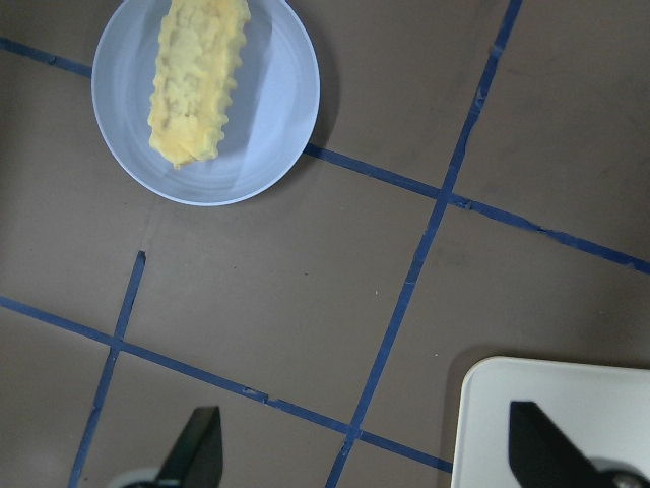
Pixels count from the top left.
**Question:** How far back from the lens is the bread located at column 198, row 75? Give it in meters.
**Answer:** 0.379 meters

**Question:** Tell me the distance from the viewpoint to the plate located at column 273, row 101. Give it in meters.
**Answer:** 0.421 meters

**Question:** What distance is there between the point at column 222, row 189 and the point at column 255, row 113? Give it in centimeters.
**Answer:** 7.4 centimeters

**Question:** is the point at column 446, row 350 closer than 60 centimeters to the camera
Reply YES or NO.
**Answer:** YES

